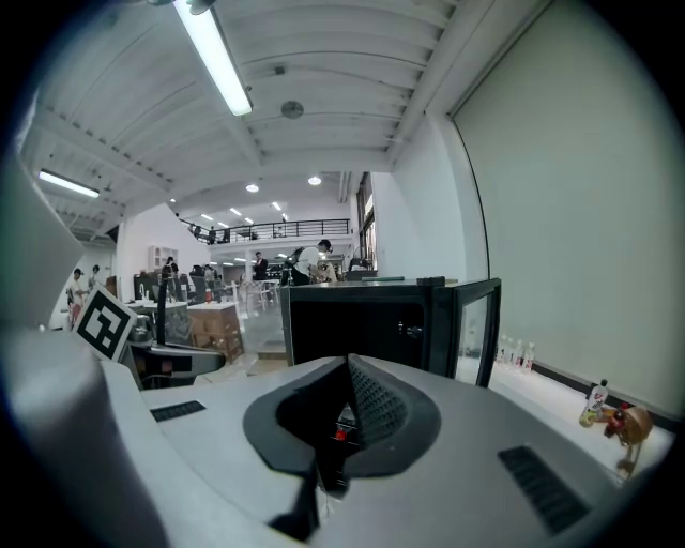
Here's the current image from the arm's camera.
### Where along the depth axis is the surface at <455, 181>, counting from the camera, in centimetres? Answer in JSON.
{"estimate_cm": 110.6}

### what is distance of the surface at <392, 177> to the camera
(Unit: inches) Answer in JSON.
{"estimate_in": 93.7}

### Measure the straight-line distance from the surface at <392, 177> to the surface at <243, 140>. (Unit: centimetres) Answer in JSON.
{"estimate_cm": 223.7}

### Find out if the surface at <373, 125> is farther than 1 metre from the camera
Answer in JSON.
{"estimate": true}

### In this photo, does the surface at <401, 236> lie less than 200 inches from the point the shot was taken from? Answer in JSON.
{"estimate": true}

